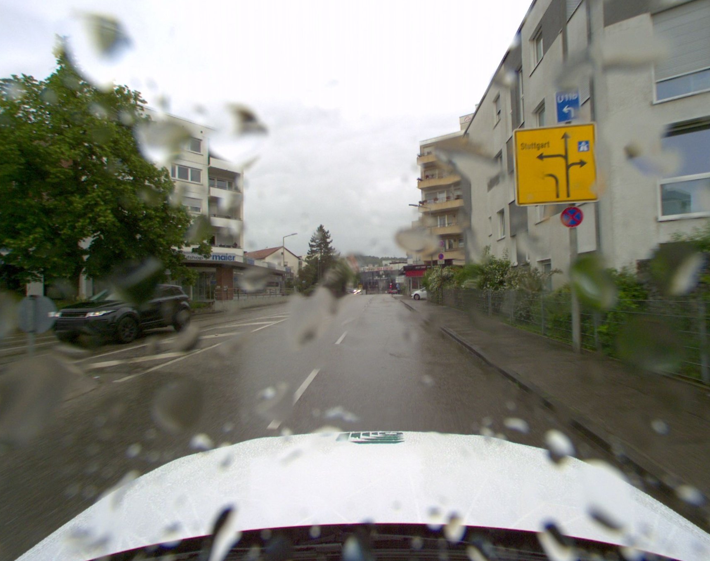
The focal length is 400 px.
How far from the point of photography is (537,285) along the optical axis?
42.5 feet

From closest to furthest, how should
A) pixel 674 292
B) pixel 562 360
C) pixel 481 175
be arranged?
pixel 674 292 < pixel 562 360 < pixel 481 175

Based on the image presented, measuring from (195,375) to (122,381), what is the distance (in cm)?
107

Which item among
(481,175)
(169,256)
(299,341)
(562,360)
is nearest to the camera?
(562,360)

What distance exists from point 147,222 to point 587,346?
2032cm

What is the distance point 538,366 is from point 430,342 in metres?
3.62

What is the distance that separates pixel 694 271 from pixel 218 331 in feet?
39.2

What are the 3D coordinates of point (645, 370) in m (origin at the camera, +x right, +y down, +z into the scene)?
(4.34, 1.33, 5.88)

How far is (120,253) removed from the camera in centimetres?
2145

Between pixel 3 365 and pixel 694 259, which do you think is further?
pixel 3 365

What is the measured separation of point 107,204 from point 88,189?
972mm

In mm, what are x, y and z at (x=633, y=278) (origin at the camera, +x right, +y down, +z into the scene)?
(5084, -46, 7185)

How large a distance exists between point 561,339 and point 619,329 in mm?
2180

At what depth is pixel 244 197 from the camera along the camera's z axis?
40717 mm

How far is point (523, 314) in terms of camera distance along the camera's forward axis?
12.9 m

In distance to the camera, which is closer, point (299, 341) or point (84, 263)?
point (299, 341)

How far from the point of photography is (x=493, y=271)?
16249 mm

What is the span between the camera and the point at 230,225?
128 ft

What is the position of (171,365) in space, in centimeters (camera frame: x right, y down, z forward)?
(-351, 161, 777)

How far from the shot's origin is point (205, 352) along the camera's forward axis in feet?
29.9

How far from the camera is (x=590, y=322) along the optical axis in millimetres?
7797

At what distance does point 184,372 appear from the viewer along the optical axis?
7.17 meters

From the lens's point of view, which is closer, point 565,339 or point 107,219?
point 565,339
